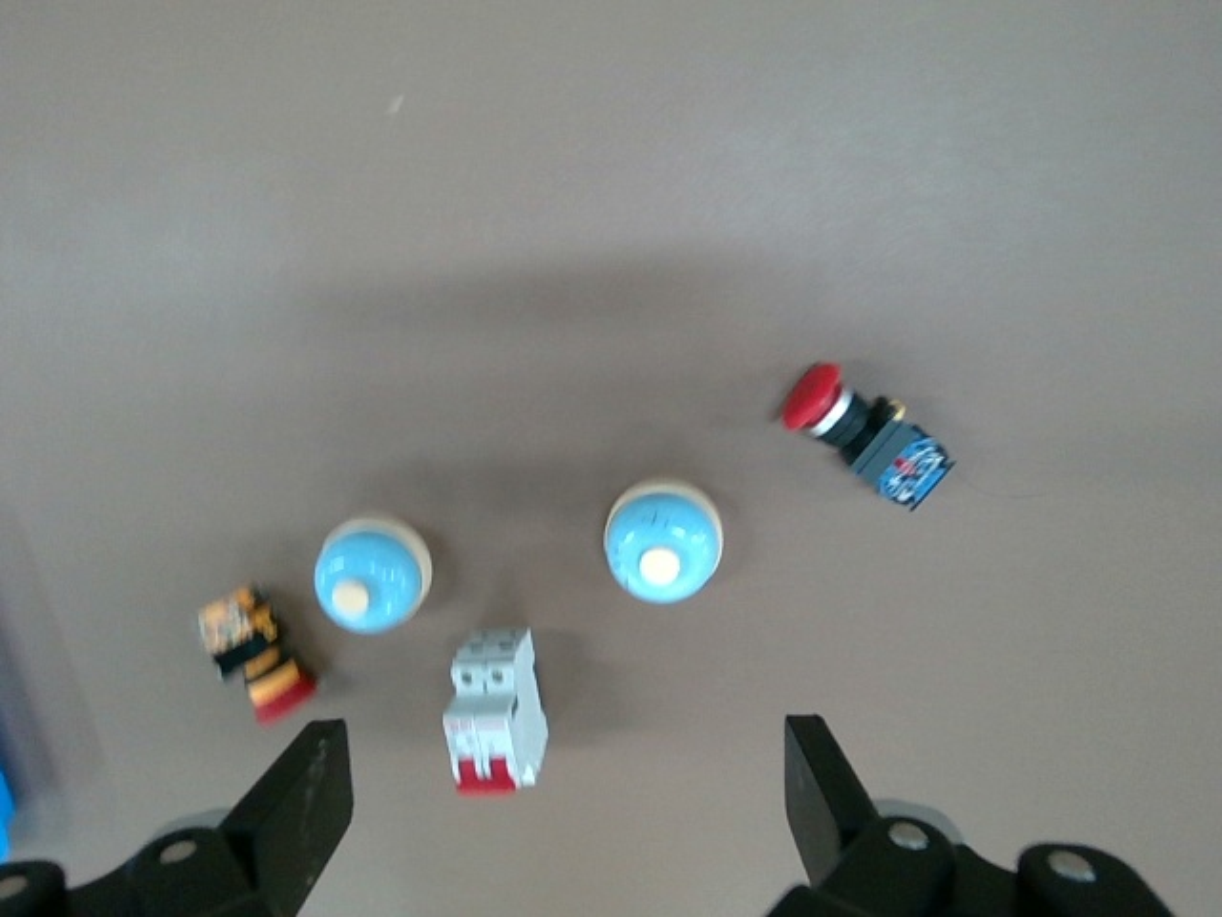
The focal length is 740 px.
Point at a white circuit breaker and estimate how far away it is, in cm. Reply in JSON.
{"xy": [493, 721], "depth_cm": 38.3}
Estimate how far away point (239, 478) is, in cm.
43.1
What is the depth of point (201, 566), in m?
0.45
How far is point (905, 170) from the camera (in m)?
0.34
